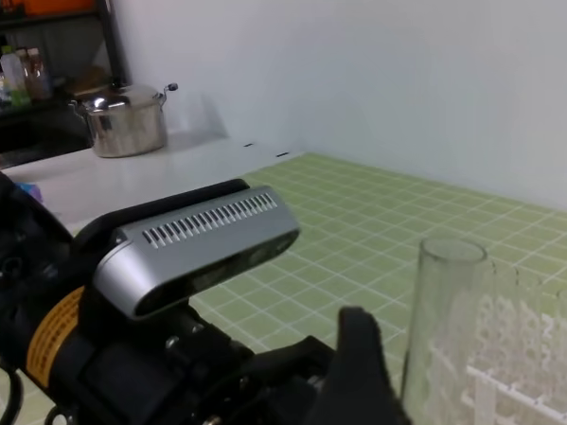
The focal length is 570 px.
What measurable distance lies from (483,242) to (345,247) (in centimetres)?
17.9

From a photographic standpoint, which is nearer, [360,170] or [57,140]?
[360,170]

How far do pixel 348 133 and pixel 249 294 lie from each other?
554mm

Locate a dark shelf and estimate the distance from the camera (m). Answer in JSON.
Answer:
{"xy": [37, 20], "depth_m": 1.905}

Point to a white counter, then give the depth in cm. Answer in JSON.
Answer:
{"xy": [97, 179], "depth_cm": 132.4}

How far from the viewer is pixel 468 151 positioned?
3.061 ft

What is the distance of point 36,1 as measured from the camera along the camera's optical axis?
1.92m

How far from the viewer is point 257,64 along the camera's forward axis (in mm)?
1329

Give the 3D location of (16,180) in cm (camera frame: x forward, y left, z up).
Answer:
(139.4, 64.4, 7.7)

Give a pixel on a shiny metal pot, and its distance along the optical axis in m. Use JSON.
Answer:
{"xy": [125, 122], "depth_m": 1.475}

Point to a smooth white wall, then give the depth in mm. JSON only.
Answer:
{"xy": [380, 70], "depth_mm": 1031}

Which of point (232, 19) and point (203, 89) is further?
point (203, 89)

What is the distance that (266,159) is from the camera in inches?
51.86

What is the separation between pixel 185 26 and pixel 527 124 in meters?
1.00

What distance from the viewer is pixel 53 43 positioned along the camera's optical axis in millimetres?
2197

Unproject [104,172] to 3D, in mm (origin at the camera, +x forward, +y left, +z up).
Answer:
(1371, 426, 94)

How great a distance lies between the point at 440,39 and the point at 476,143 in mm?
170

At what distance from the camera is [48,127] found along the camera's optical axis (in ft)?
7.62

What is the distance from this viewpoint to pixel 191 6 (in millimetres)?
1483

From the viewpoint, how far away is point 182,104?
1.69 m

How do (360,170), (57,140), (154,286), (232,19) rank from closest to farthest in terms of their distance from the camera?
1. (154,286)
2. (360,170)
3. (232,19)
4. (57,140)
